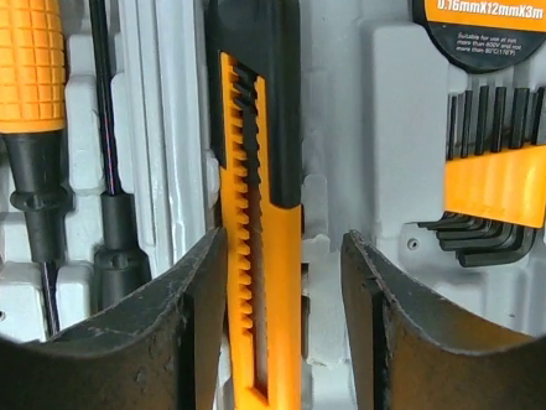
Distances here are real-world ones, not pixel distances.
Point 187,398 and point 533,300 sit about 137 mm from each other.
The camera sees point 224,134 at a depth of 147 mm.
The scene depth at point 453,143 is 153 mm.
Of point 171,155 and point 533,300, the more distant from the viewpoint is point 533,300.
Point 426,165 and point 453,143 sit about 12 mm from each other.
